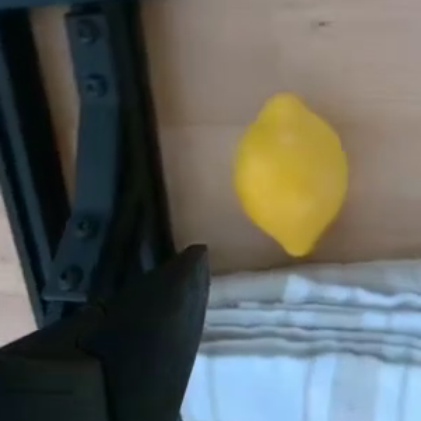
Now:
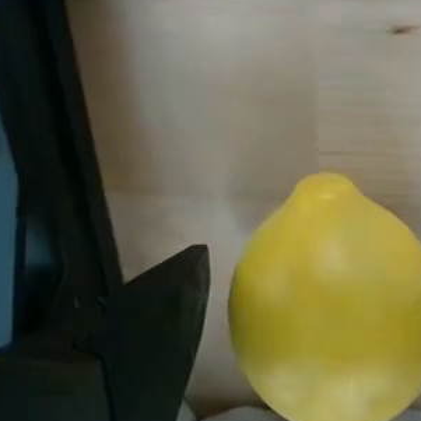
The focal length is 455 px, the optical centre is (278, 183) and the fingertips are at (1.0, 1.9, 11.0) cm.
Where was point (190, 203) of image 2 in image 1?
[209, 128]
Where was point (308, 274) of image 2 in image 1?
[274, 154]
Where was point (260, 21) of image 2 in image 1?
[246, 20]
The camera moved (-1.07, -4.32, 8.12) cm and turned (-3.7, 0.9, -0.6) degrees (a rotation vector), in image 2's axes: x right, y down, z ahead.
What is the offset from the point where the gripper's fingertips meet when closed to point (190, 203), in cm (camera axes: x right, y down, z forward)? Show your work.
Match in image 1: (209, 128)
Lens distortion: small
Corrected for the turn = (209, 128) rotated by (3.7, -0.9, 0.6) degrees = (202, 97)
Parallax in y = 97 − 203 = -106 px
Pixels from centre = 97 − 183 = -86 px
Depth = (focal length × move down − pixels from centre × move ahead) ÷ parallax = (455 × (-4.32) − (-86) × 8.12) ÷ (-106) = (-1965.6 − (-698.32)) ÷ (-106) = -1267.28 ÷ (-106) = 12.0 cm
Right of the camera = (x − centre x) × depth ÷ focal length = (190 − 278) × 12.0 ÷ 455 = -2.3 cm
Down from the camera = (y − centre y) × depth ÷ focal length = (203 − 183) × 12.0 ÷ 455 = 0.5 cm
From the fingertips = (right, down, depth) − fingertips = (-2.3, 0.5, 12.0) − (1.0, 1.9, 11.0) = (-3.3, -1.4, 1.0) cm
Would closing now pinch that exact spot? maybe
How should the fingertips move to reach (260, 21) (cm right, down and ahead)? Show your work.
Match in image 1: (246, 20)
Lens distortion: small
Corrected for the turn = (246, 20) rotated by (3.7, -0.9, 0.6) degrees = (240, -15)
Parallax in y = -15 − 21 = -36 px
Pixels from centre = -15 − 183 = -198 px
Depth = (focal length × move down − pixels from centre × move ahead) ÷ parallax = (455 × (-4.32) − (-198) × 8.12) ÷ (-36) = (-1965.6 − (-1607.76)) ÷ (-36) = -357.84 ÷ (-36) = 9.9 cm
Right of the camera = (x − centre x) × depth ÷ focal length = (260 − 278) × 9.9 ÷ 455 = -0.4 cm
Down from the camera = (y − centre y) × depth ÷ focal length = (21 − 183) × 9.9 ÷ 455 = -3.5 cm
From the fingertips = (right, down, depth) − fingertips = (-0.4, -3.5, 9.9) − (1.0, 1.9, 11.0) = (-1.4, -5.4, -1.1) cm
Would closing now pinch that exact spot? no
